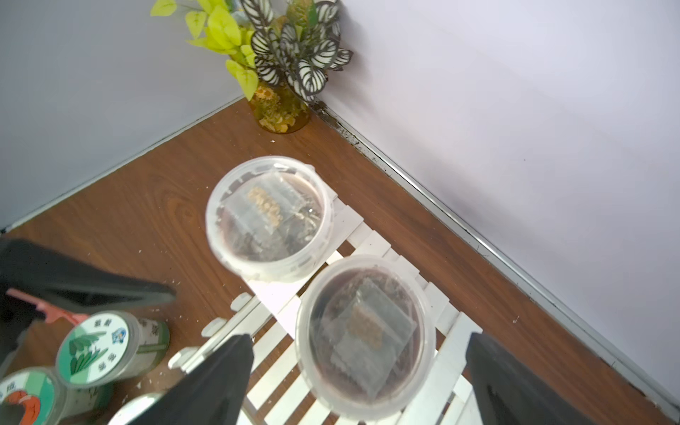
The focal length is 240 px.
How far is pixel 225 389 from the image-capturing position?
0.254ft

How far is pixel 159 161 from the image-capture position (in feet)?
1.785

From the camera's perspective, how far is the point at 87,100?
447 mm

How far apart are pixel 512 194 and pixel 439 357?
1.160 feet

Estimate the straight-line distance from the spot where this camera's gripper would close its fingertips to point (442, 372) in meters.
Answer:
0.116

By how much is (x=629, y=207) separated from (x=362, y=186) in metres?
0.431

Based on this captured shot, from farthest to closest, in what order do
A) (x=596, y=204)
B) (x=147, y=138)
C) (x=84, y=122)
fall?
1. (x=147, y=138)
2. (x=84, y=122)
3. (x=596, y=204)

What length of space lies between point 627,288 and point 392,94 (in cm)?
49.9

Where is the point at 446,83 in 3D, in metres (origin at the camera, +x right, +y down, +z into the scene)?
(0.152, -0.197, 0.386)

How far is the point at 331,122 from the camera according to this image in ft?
2.148

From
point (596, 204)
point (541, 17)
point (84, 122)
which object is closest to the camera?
point (541, 17)

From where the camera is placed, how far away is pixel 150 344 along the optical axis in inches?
13.96

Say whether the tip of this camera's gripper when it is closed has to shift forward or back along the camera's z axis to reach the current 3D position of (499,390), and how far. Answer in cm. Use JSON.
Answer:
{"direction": "back", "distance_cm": 2.0}

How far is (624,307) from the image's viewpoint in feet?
1.314

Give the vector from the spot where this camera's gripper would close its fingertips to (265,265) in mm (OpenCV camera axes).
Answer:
(-48, -27, 24)

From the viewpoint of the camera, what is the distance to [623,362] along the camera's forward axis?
451 mm

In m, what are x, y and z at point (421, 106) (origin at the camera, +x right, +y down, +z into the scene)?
(0.130, -0.188, 0.447)

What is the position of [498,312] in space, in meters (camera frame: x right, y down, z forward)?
(0.288, 0.182, 0.472)

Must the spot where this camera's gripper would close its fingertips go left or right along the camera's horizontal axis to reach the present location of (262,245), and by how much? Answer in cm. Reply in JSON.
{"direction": "left", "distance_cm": 5.2}

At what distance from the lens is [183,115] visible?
1.925 feet

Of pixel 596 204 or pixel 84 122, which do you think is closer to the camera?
pixel 596 204

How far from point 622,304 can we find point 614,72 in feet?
1.211

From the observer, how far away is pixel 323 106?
66.8 centimetres

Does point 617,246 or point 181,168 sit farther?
point 181,168

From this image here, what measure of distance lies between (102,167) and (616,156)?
0.905 m

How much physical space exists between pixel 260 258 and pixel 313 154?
50.9 cm
